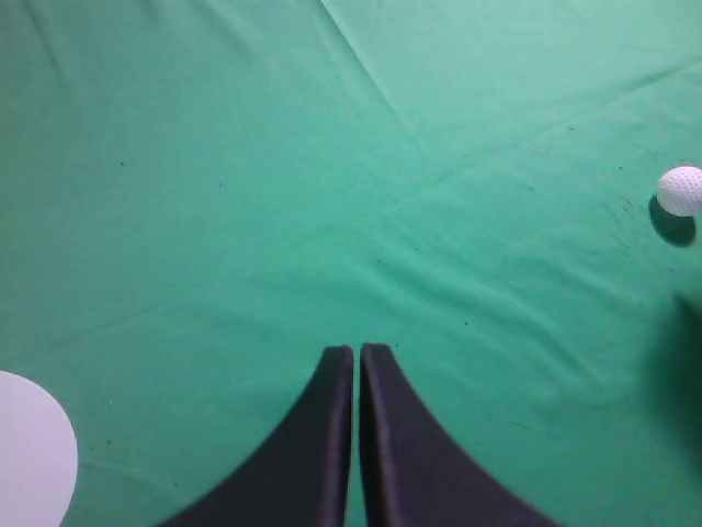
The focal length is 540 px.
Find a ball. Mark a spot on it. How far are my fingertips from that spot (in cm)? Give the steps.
Where the fingertips would meet: at (361, 387), depth ~ 12.0 cm
Ball: at (681, 183), depth ~ 42.1 cm
Forward = object depth - fingertip depth = 42.1 - 12.0 = 30.1 cm
Right of the fingertips ~ 25.3 cm
Down from the fingertips ~ -7.9 cm
Distance = sqrt(forward**2 + right**2 + down**2) = sqrt(30.1**2 + 25.3**2 + (-7.9)**2) = 40.1 cm
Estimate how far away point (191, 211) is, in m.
0.378
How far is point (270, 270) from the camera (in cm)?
36.9
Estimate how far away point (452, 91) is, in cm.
46.2
